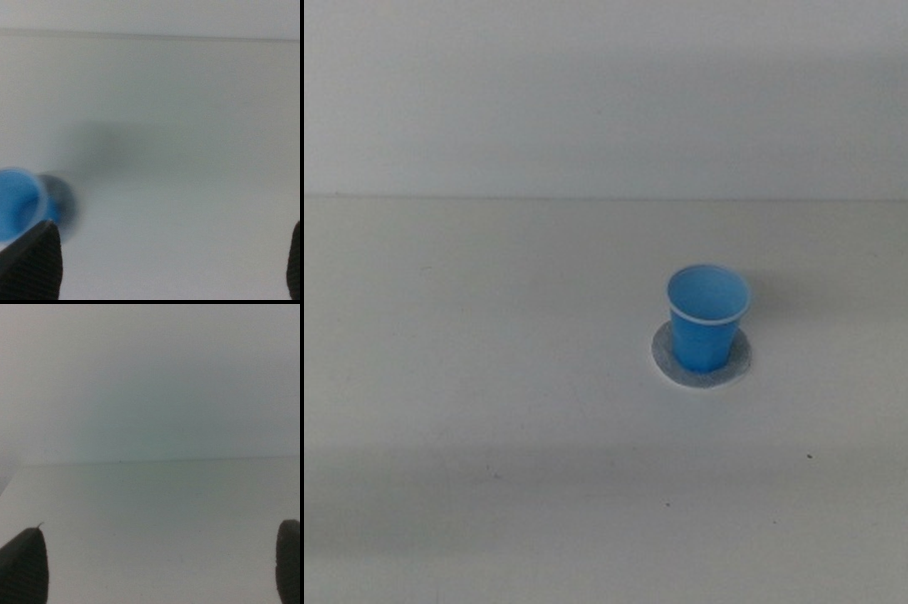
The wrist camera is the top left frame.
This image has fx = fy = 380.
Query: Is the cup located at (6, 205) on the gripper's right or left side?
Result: Left, no doubt.
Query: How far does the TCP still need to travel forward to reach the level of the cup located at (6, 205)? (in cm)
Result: Estimated 24.3 centimeters.
